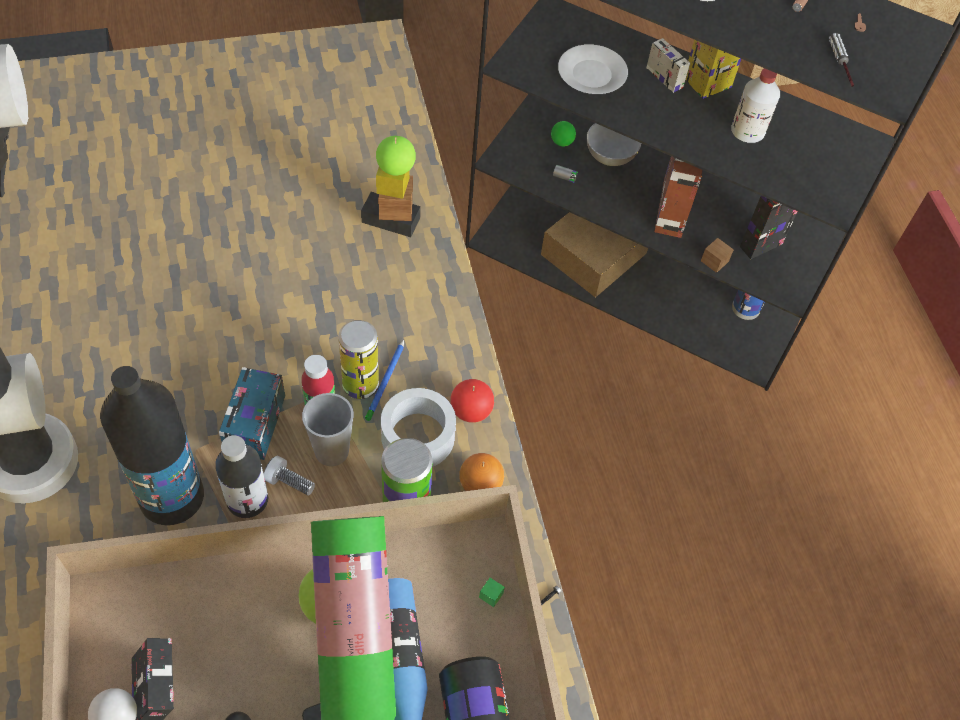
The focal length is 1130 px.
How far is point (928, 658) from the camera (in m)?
2.298
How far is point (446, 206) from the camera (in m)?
1.842
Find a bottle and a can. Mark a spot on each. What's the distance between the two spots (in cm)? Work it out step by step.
Bottle: at (152, 447), depth ≈ 133.7 cm
Can: at (406, 470), depth ≈ 144.4 cm
Gap in the image plane ≈ 29.7 cm
Depth gap = 144.4 − 133.7 = 10.7 cm
Total distance = √(gap in the image plane² + depth gap²) = √(29.7² + 10.7²) = 31.6 cm
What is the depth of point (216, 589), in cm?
146.9
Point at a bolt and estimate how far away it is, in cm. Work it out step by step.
Location: (286, 476)
Edge pixels: (267, 466), (313, 488)
Apparent span = √((313 − 267)² + (488 − 466)²) = 51 px
Real span ≈ 6.9 cm
Depth = focal length × real span / apparent span = 1130 × 6.9 / 51 = 152.9 cm
